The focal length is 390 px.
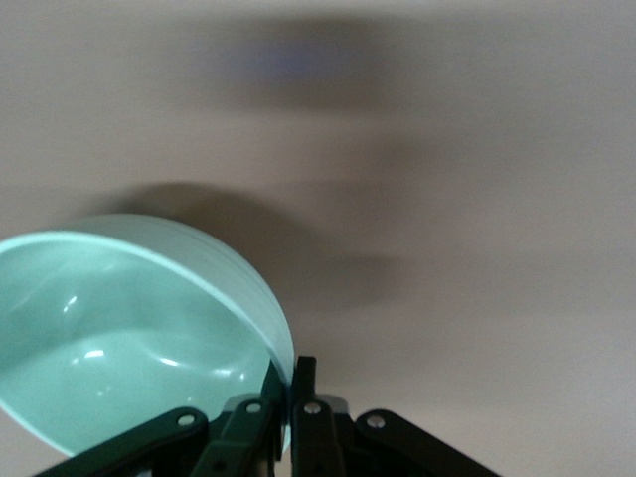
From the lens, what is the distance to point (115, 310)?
18.6 cm

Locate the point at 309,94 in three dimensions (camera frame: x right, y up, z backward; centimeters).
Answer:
(-0.5, 6.0, -15.7)

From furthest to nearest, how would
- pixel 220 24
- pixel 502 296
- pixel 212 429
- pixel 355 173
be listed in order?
pixel 502 296, pixel 355 173, pixel 220 24, pixel 212 429

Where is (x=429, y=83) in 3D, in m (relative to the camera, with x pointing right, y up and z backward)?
(0.044, 0.063, -0.155)

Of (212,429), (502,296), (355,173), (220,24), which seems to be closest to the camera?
(212,429)

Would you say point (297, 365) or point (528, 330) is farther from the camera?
point (528, 330)

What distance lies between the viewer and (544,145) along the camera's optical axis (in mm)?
167

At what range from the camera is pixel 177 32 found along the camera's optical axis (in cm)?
14.6

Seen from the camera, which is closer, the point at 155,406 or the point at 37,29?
the point at 37,29

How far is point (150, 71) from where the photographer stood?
15.3 centimetres

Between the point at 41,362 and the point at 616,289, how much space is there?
286mm

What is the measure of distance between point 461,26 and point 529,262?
121mm

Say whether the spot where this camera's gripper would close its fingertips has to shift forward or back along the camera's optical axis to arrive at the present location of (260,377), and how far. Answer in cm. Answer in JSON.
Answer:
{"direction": "forward", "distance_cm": 3.1}

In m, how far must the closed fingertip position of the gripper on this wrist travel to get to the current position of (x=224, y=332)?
0.053

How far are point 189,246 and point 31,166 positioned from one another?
10.4 centimetres

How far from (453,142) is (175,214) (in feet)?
0.436

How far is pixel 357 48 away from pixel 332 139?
0.037 metres

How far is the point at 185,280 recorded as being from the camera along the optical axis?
0.187m

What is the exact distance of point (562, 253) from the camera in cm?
19.6

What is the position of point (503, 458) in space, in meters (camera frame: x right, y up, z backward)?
(0.139, -0.166, -0.290)

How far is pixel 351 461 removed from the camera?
0.345ft

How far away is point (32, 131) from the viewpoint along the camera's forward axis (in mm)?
166

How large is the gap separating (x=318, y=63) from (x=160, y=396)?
173mm

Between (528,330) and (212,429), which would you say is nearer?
(212,429)

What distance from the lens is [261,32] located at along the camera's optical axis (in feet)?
0.479

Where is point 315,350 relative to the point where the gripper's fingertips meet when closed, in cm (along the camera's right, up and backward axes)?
(0.8, -0.7, -6.8)

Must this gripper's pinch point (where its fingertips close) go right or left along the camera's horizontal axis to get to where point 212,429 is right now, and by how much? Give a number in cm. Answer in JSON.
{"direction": "left", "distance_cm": 2.1}
